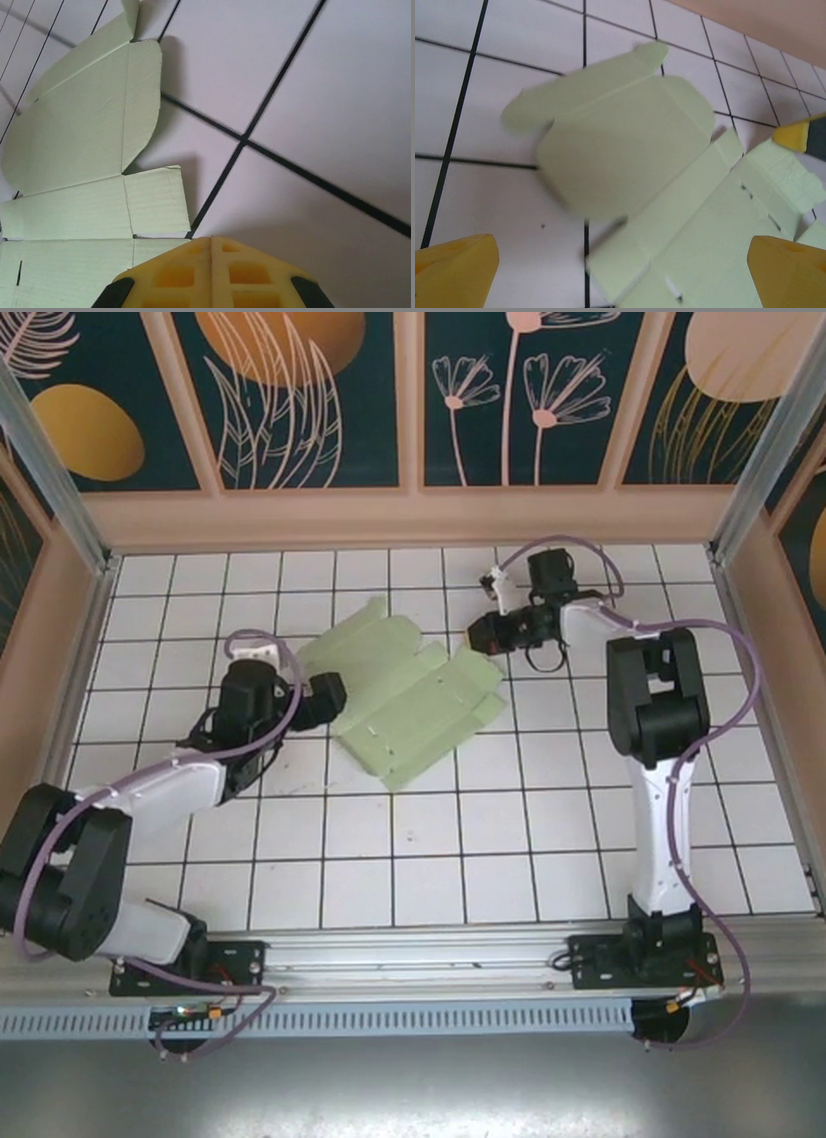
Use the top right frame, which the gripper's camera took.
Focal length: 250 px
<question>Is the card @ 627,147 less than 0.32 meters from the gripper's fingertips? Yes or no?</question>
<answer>Yes</answer>
